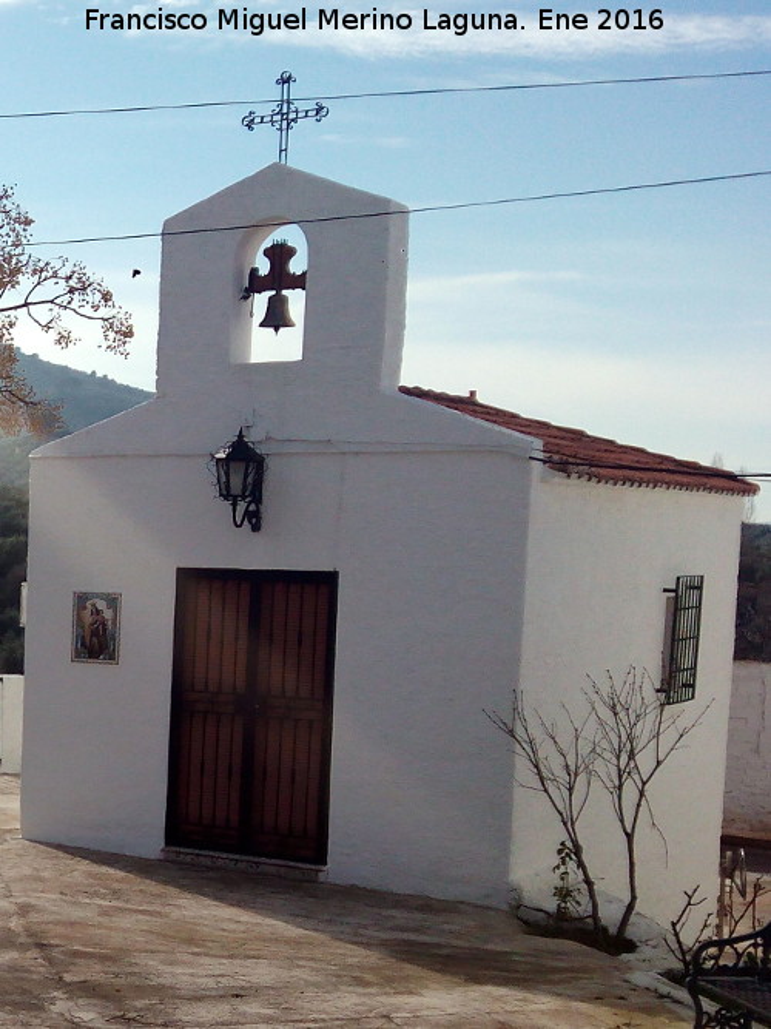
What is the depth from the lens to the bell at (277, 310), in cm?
1001.6
